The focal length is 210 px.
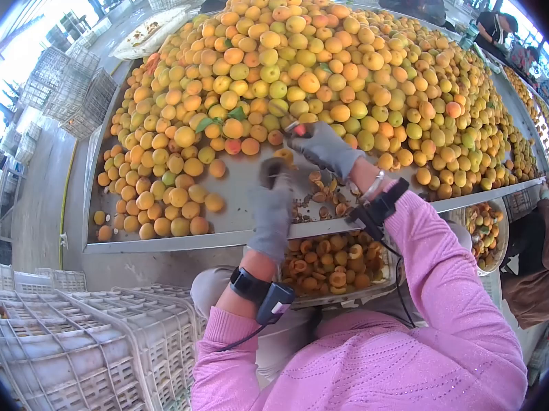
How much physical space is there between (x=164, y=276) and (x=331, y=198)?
2.726 ft

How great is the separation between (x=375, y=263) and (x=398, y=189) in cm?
43.8

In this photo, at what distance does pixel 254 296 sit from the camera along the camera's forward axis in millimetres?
275

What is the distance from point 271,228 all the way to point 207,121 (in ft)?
0.983

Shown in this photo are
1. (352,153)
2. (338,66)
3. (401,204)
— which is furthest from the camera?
(338,66)

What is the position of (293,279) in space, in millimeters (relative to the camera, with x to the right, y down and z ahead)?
(54, 209, 569)

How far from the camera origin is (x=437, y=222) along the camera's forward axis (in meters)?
0.239

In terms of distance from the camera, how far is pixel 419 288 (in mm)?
237

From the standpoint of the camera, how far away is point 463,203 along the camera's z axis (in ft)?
1.233

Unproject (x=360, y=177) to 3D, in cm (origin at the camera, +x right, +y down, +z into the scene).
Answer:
(13.5, -4.4, 31.0)

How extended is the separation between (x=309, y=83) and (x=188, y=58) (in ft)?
1.047

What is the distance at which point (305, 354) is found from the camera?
257 millimetres

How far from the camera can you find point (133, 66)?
1.933 ft

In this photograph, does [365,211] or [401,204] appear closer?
[401,204]

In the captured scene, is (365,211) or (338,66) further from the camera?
(338,66)

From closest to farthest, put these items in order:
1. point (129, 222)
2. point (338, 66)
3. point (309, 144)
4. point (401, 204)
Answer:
point (401, 204) → point (309, 144) → point (338, 66) → point (129, 222)

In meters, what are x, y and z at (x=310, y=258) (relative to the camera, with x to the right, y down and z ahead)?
(0.103, 0.149, 0.574)

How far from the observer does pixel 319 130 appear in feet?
1.130

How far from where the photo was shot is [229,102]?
0.418 meters

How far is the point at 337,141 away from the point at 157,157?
15.28 inches

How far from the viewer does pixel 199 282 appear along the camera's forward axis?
0.346m

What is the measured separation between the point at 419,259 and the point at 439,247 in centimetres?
3.8

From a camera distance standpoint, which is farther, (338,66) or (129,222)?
(129,222)
